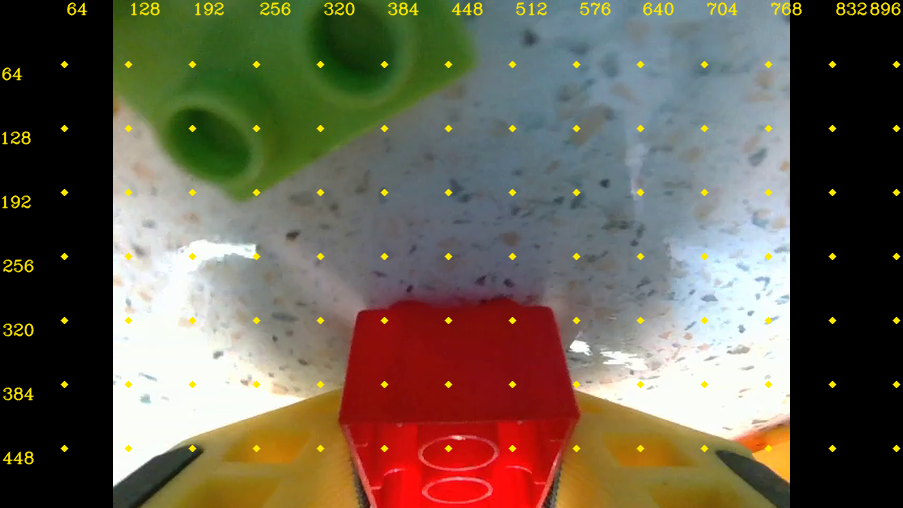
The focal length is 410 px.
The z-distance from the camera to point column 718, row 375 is 9.0 cm.
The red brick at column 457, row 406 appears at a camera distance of 5.9 cm.
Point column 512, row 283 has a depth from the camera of 7.0 cm.
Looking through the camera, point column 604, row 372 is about 8.8 cm away.
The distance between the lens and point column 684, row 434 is 6.6 cm.
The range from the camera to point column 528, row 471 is 7.8 cm.
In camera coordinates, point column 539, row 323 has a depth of 6.9 cm.
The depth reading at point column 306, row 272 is 6.7 cm.
